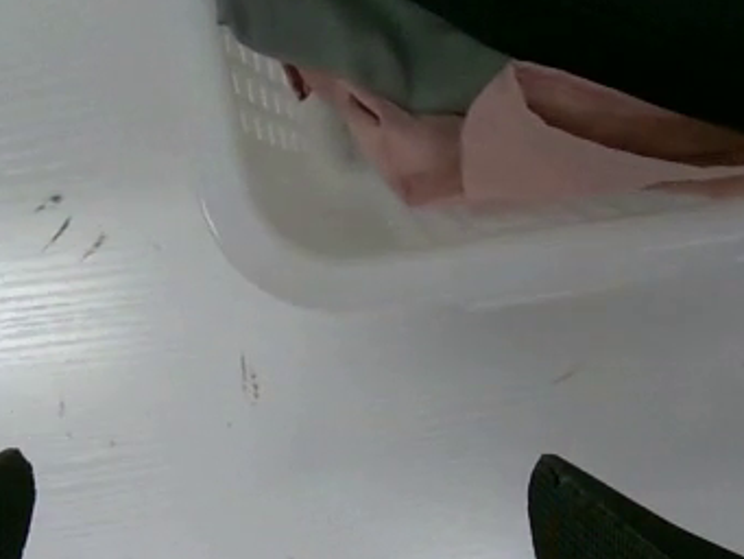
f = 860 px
### Based on this wrist cam shot, is the pink cloth at x=546, y=136 left of where the TCP is now? Return a boolean.
False

### Distance, please: fingertips to the grey garment at x=289, y=1.
About 0.136 m

### Where along the depth axis is the pink cloth at x=546, y=136, counting from the camera?
About 0.213 m

